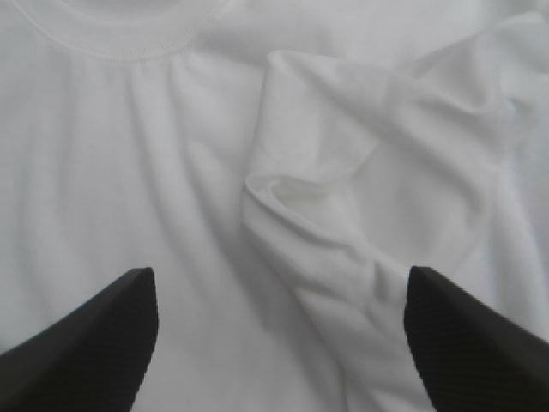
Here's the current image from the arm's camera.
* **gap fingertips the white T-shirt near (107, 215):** 0.160 m
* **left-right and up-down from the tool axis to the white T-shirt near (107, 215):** left: 0.099 m, down: 0.030 m
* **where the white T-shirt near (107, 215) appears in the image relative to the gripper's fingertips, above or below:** above
